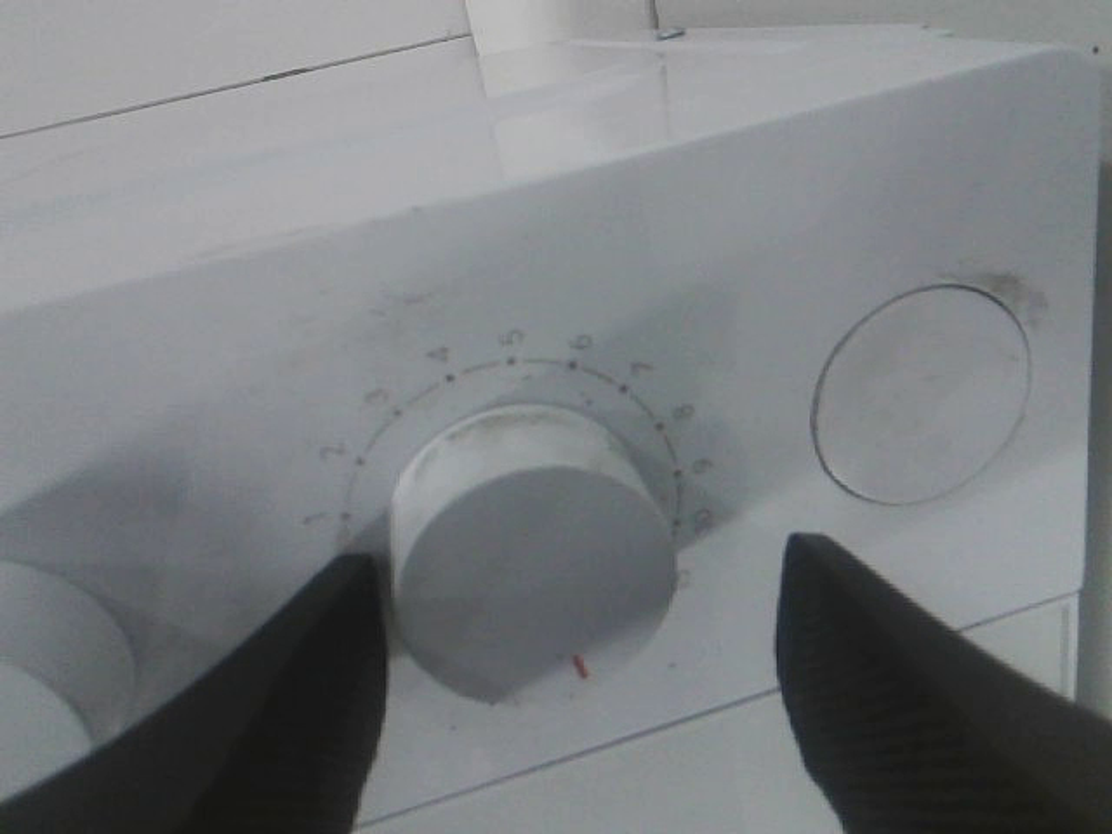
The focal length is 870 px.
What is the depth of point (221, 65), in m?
0.622
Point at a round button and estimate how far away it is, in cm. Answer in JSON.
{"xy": [921, 395], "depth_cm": 12.8}
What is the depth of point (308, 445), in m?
0.114
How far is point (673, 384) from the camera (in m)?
0.120
